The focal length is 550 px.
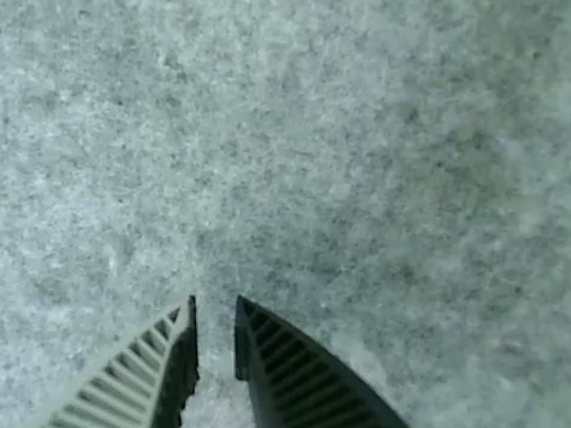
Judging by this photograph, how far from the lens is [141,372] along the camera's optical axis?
0.096m

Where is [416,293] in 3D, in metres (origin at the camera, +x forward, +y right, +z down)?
(0.150, 0.035, 0.022)

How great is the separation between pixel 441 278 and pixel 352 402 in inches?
2.66

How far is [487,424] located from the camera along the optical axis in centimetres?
15.5

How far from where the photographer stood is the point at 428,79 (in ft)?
0.463

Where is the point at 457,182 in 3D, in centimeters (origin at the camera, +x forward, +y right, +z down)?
(14.5, 4.4, -0.8)

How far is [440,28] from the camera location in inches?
5.47

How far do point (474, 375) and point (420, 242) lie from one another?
41 millimetres

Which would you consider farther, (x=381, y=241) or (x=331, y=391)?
(x=381, y=241)

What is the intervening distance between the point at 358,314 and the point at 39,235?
0.092 metres

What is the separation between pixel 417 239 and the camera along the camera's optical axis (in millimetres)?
147

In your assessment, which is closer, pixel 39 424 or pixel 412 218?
pixel 39 424

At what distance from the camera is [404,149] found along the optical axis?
0.144m

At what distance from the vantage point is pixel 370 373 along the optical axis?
15.3 cm

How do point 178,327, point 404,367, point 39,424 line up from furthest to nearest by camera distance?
1. point 404,367
2. point 178,327
3. point 39,424

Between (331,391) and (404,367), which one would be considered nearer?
(331,391)

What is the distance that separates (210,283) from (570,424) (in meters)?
0.107

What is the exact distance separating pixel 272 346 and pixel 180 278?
4.9 centimetres

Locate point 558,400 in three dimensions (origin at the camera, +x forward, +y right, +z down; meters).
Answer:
(0.153, 0.075, 0.051)

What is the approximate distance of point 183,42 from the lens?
0.141 meters

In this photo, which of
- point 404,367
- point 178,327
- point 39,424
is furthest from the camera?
point 404,367

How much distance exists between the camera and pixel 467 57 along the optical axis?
14.0 cm
